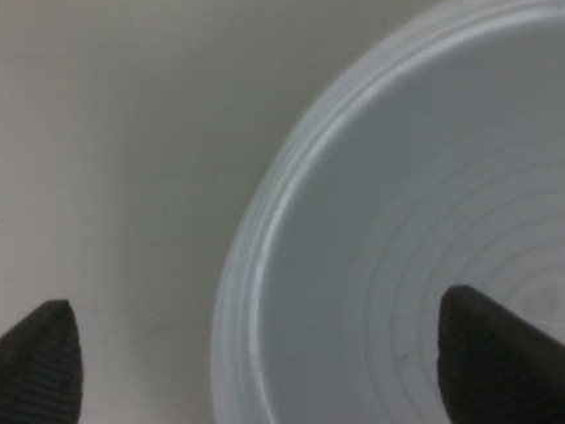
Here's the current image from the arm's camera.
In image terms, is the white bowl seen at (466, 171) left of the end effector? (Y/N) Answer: N
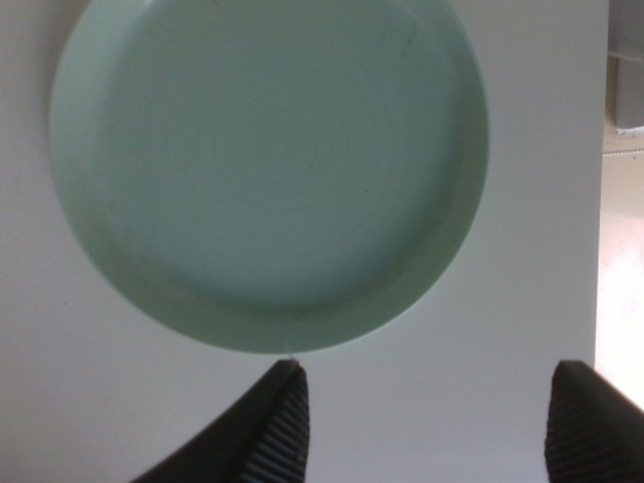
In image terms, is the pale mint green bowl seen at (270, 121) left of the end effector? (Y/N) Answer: Y
